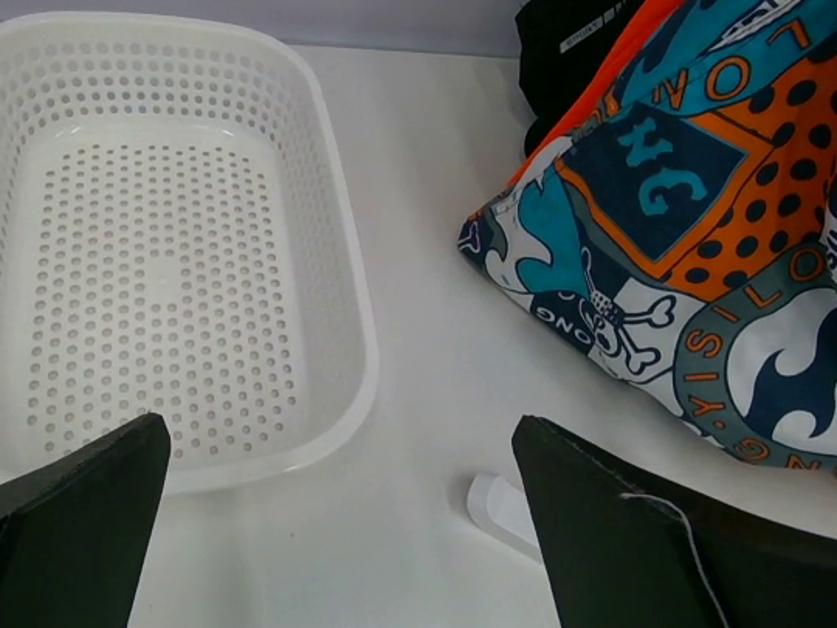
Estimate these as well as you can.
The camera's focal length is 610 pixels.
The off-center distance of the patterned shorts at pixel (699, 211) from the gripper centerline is 19 cm right.
